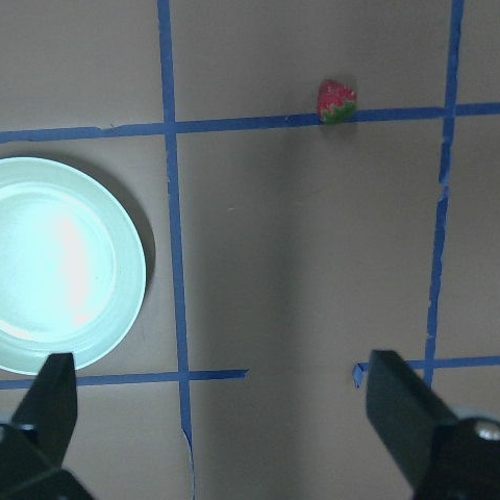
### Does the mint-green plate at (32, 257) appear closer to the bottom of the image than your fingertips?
No

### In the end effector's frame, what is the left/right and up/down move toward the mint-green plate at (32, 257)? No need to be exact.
Left by 16 cm, down by 3 cm

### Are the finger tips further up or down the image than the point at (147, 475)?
Up

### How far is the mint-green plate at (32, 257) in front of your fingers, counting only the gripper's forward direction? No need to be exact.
Approximately 28 cm

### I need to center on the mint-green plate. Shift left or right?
Left

